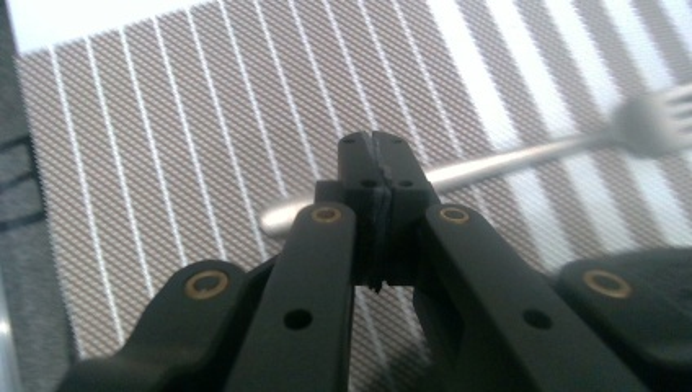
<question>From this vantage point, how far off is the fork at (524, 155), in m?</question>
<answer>Roughly 0.130 m.</answer>
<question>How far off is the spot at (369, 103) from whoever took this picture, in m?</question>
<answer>Roughly 0.131 m.</answer>
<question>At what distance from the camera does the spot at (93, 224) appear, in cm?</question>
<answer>Roughly 11.9 cm.</answer>
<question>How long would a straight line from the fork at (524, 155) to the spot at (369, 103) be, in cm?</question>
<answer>Roughly 6.0 cm.</answer>
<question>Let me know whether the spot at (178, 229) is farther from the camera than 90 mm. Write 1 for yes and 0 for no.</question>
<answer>1</answer>
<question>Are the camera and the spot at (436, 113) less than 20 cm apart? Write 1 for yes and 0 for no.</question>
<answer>1</answer>
